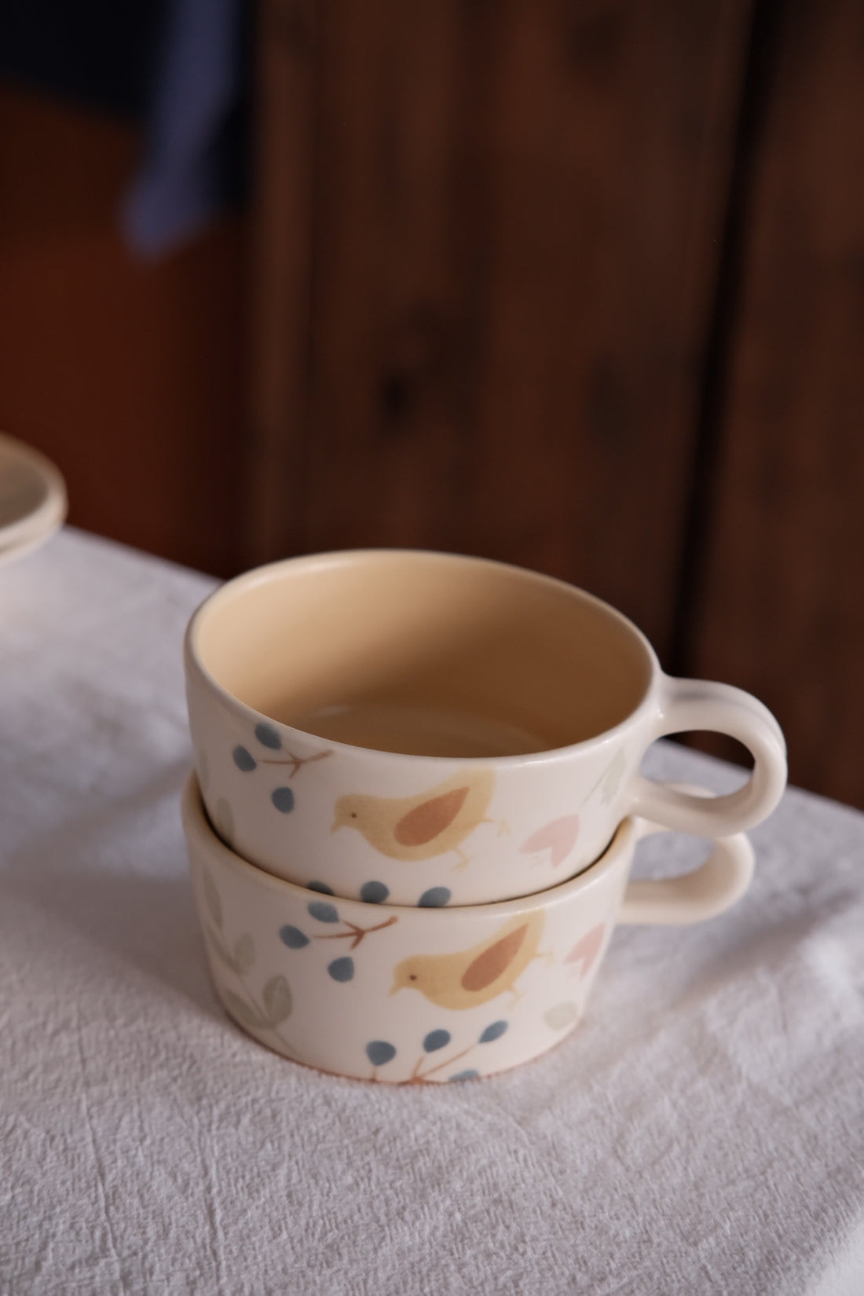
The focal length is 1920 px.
The bottom cup at pixel (428, 957) sits 405 mm from the camera.
As the crow flies, the stacked cup at pixel (437, 803) to the bottom cup at pixel (428, 957) is 38 mm.
Side to side, the width of the stacked cup at pixel (437, 803) is about 115 mm.
The range from the camera to the cup handle at pixel (722, 721) is 419 mm.
To grasp the cup handle at pixel (722, 721), the gripper must open about 34 mm.
